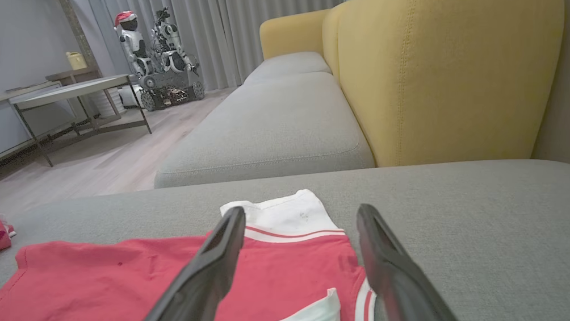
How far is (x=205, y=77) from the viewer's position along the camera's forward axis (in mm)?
3872

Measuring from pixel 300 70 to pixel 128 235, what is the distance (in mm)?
1543

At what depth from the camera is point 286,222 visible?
1.123 ft

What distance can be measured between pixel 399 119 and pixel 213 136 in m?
0.493

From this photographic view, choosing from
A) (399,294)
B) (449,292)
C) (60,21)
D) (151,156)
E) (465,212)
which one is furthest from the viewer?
(60,21)

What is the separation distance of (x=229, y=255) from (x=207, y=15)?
4029mm

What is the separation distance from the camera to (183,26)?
3.660 meters

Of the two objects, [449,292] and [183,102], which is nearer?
[449,292]

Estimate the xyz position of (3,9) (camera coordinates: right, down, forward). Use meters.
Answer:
(-2.411, -1.291, 2.490)

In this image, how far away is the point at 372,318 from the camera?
0.208 m

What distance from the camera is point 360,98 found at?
83.6 centimetres

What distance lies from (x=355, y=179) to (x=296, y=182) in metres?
0.097

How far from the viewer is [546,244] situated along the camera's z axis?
0.255 meters

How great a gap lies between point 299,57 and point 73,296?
7.713 feet

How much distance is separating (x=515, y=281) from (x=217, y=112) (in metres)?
1.011

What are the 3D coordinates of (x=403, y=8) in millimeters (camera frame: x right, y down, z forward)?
(211, -267, 512)

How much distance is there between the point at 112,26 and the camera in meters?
3.695

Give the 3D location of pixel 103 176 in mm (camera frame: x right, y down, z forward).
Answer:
(-1064, 99, 1671)

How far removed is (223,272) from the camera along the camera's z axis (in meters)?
0.079

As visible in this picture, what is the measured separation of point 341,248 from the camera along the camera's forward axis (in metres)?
0.272

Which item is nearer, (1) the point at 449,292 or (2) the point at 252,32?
(1) the point at 449,292

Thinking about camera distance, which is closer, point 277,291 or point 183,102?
point 277,291

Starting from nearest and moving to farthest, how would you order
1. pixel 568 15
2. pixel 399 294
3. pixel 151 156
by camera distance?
pixel 399 294
pixel 568 15
pixel 151 156
